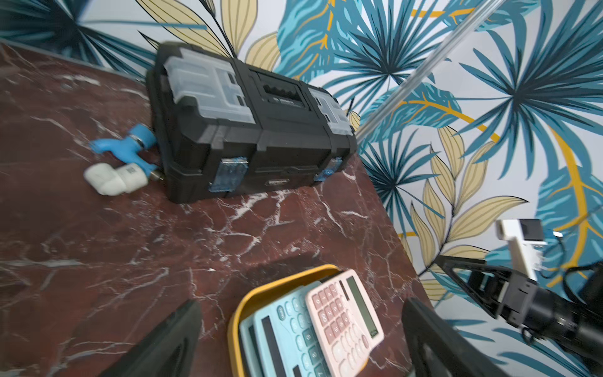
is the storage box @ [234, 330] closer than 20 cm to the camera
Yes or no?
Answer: no
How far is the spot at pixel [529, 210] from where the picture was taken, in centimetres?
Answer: Roughly 55.0 cm from the viewpoint.
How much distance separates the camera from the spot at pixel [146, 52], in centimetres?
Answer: Somewhere near 45.7 cm.
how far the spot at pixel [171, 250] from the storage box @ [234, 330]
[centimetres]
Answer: ~15.8 cm
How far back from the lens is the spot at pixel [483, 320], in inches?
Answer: 24.4 in from the camera.
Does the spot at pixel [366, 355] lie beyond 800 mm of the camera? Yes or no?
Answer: no
